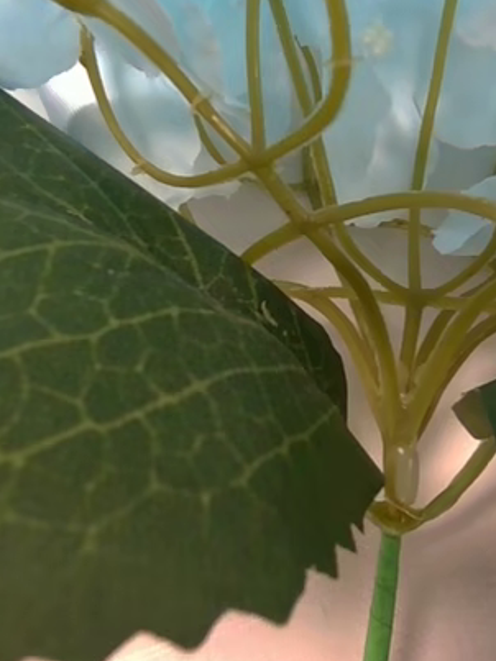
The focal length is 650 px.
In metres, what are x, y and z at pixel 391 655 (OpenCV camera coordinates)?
(0.024, 0.055, 0.108)

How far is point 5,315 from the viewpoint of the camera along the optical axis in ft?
0.153

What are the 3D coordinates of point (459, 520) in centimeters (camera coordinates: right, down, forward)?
(3.6, 3.3, 11.0)

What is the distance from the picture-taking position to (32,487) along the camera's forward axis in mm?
36

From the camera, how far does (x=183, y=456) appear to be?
43mm

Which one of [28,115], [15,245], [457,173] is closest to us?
[15,245]

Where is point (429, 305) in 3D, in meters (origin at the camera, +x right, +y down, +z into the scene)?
(0.027, -0.004, 0.097)

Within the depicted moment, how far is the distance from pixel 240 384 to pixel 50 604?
2.5 centimetres

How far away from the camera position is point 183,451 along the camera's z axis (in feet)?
0.143

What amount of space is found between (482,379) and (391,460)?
1.00 inches

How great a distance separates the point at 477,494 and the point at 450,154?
0.057 meters

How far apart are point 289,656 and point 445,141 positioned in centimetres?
8.8

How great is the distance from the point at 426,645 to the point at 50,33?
108 mm

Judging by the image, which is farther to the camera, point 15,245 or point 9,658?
point 15,245

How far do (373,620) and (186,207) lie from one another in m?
0.078

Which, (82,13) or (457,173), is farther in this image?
(457,173)

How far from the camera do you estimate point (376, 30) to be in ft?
0.310

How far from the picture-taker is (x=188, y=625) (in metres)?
0.035

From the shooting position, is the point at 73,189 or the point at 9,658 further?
the point at 73,189

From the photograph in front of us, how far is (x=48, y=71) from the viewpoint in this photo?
0.078 m

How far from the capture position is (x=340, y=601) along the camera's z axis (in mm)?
109

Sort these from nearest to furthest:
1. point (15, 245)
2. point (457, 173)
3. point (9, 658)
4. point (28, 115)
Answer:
point (9, 658), point (15, 245), point (28, 115), point (457, 173)

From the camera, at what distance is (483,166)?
101 millimetres
